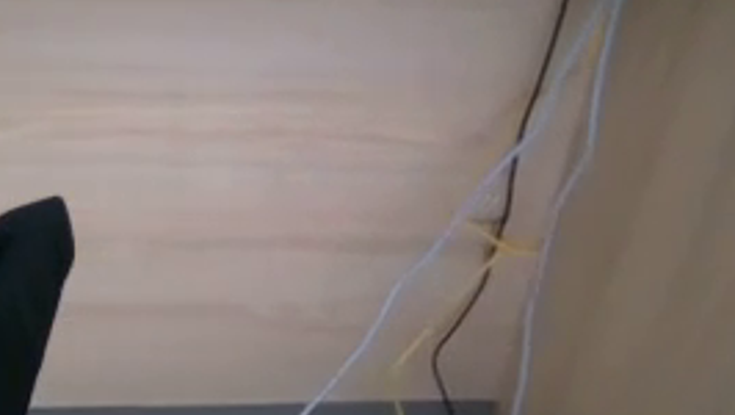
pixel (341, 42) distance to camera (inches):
34.1
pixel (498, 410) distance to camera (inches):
47.6
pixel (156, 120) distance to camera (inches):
36.0
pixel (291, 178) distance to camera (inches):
38.4
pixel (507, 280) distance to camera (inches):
42.4
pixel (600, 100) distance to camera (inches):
33.7
